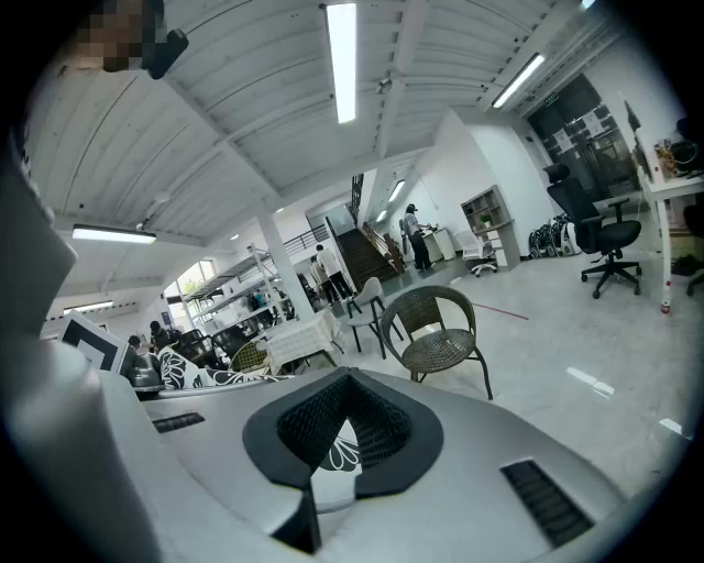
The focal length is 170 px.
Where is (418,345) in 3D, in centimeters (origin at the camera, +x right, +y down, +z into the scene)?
(38.9, 37.8, 91.6)

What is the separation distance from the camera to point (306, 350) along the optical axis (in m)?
1.453

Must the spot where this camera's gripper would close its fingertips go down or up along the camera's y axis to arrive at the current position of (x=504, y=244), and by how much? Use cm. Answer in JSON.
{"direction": "up", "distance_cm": 60.5}

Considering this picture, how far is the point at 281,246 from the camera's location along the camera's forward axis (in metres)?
2.664

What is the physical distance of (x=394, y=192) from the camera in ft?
13.462

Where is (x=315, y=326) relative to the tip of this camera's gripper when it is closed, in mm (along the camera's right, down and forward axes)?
(-333, 339, 1336)

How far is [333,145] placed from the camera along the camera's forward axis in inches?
81.02

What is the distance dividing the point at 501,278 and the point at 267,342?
117.56 inches

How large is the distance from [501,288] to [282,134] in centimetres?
321.6

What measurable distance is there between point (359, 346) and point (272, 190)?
2.603 metres

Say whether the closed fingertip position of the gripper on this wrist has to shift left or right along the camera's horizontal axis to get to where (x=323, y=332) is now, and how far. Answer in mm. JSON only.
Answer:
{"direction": "left", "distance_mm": 262}

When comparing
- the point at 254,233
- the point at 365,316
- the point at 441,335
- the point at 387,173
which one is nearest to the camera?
the point at 441,335

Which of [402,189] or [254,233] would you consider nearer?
[402,189]

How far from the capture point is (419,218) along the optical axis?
4460 mm

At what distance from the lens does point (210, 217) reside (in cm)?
218.7

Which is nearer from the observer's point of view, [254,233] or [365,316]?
[365,316]

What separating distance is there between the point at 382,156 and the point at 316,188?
1301mm

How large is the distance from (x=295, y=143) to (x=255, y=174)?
651mm

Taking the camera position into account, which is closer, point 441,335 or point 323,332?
point 441,335

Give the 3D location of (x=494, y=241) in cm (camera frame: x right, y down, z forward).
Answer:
(210.8, -61.3, 200.5)

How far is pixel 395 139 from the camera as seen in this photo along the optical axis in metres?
2.334

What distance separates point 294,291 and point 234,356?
4.747 feet

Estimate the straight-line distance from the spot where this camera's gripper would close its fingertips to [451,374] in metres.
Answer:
1.247

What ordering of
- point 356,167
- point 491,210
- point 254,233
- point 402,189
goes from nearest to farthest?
point 491,210 → point 356,167 → point 402,189 → point 254,233

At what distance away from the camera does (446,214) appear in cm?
333.8

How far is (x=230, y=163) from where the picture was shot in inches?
58.86

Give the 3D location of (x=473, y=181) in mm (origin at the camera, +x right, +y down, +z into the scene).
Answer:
(2055, -1717, 2215)
